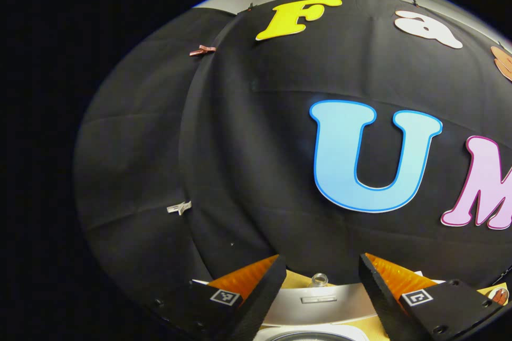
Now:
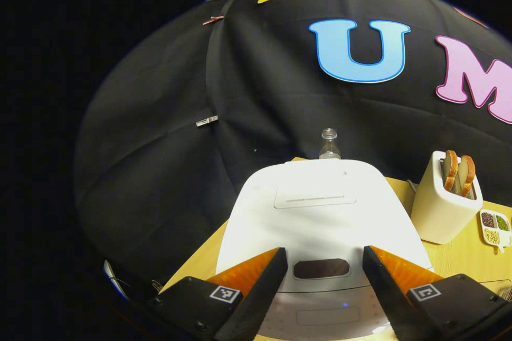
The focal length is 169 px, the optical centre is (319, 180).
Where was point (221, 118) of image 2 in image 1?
[196, 206]
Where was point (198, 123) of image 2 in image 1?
[169, 209]
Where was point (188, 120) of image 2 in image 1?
[159, 202]
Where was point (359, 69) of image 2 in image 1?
[363, 194]
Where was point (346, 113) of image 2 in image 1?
[337, 239]
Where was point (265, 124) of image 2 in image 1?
[243, 227]
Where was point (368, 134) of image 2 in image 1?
[357, 259]
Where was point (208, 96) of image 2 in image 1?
[181, 175]
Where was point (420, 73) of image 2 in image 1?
[433, 194]
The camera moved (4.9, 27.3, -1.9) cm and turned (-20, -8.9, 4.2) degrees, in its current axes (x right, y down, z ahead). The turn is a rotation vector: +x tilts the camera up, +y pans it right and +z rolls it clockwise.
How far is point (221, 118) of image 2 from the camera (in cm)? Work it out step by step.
Match in image 1: (196, 206)
Lens distortion: too large to triangulate
Estimated depth ≈ 64.1 cm
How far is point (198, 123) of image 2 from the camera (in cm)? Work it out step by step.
Match in image 1: (169, 209)
Lens distortion: too large to triangulate
Estimated depth ≈ 56.6 cm
